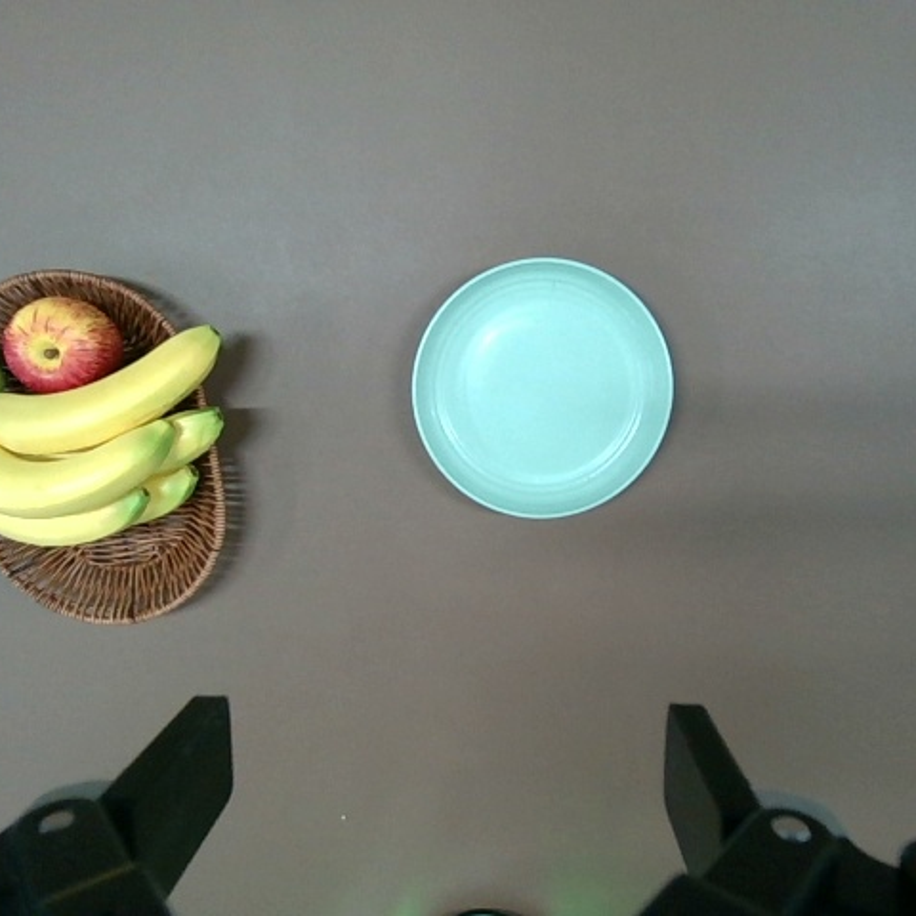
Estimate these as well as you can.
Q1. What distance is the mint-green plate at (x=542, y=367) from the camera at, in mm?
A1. 579 millimetres from the camera.

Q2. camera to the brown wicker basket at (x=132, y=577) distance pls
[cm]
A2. Roughly 61.1 centimetres from the viewpoint.

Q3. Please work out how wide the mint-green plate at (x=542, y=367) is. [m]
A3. I'd put it at 0.198 metres.

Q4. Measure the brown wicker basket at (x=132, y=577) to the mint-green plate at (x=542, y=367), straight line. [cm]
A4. They're about 38.0 centimetres apart.

